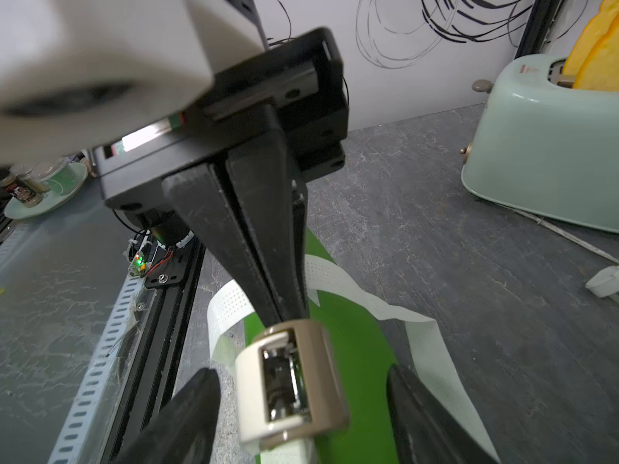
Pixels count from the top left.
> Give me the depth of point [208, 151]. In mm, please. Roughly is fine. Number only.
87
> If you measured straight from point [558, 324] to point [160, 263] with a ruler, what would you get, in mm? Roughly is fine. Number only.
556
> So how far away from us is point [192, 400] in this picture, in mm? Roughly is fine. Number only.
75
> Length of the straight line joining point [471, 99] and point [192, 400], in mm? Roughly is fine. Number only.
822
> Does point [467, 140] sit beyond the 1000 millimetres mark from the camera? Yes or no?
no
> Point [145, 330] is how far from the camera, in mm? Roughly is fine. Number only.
377
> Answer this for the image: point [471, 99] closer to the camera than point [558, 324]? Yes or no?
no
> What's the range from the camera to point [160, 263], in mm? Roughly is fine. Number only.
437
